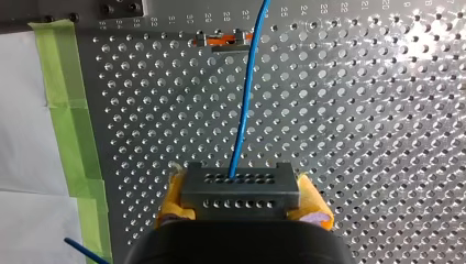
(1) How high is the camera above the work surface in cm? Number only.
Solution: 37.0
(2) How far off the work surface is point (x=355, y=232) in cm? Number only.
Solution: 0.0
